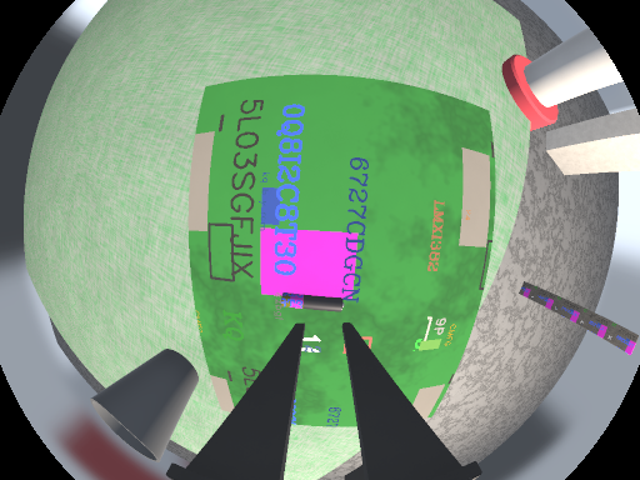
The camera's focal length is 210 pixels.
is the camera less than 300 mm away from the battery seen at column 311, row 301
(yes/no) Yes
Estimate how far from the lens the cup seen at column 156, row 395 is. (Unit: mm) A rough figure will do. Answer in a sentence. The cup seen at column 156, row 395 sits 108 mm from the camera.
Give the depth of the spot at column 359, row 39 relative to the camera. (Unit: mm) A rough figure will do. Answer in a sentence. In camera coordinates, the spot at column 359, row 39 has a depth of 126 mm.
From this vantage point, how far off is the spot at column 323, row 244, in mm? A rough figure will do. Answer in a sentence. The range from the camera to the spot at column 323, row 244 is 150 mm.
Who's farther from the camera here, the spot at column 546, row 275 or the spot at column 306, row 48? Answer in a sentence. Checking the spot at column 546, row 275 against the spot at column 306, row 48, the farther from the camera turns out to be the spot at column 546, row 275.
